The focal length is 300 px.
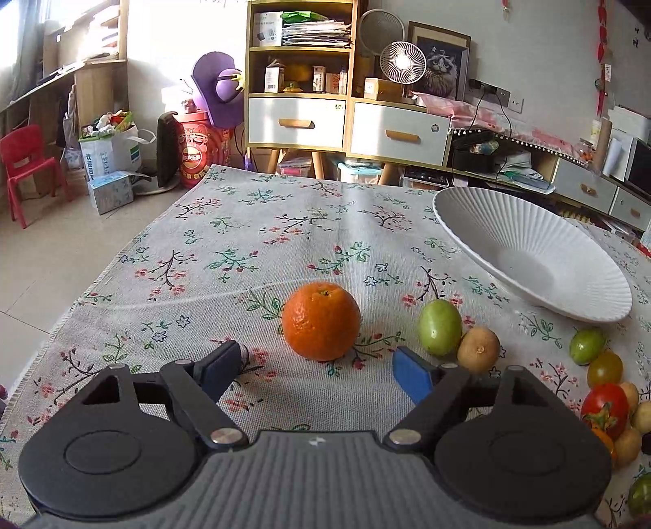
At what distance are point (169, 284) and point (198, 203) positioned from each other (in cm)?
13.7

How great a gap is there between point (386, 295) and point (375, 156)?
38.51 inches

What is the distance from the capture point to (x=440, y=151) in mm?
992

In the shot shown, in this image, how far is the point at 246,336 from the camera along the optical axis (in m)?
0.166

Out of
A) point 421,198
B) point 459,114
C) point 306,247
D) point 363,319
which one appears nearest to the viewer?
point 363,319

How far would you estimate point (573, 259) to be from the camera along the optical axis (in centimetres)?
22.4

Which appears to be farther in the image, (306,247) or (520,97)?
(520,97)

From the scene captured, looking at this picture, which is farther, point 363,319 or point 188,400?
point 363,319

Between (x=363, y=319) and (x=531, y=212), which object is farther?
(x=531, y=212)

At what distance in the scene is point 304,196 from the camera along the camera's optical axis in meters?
0.321

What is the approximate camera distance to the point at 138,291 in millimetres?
187

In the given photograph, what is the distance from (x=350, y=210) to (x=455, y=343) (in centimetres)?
18.5

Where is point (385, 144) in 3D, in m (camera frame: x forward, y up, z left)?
(1.008, 0.489, -0.250)

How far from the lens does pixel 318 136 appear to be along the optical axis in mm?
1022

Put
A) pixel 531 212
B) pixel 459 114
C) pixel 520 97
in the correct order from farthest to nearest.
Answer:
pixel 520 97, pixel 459 114, pixel 531 212

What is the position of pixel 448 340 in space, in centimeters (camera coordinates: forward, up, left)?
(15.1, -3.4, -7.2)

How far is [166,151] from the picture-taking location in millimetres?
1070

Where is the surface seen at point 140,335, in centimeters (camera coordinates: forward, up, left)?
(15.6, -3.4, 10.4)

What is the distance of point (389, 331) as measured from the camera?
173 millimetres

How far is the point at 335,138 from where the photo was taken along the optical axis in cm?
102.5

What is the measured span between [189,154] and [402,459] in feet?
4.291

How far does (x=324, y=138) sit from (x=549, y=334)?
1.026 metres

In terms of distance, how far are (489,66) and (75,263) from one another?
181.1 centimetres
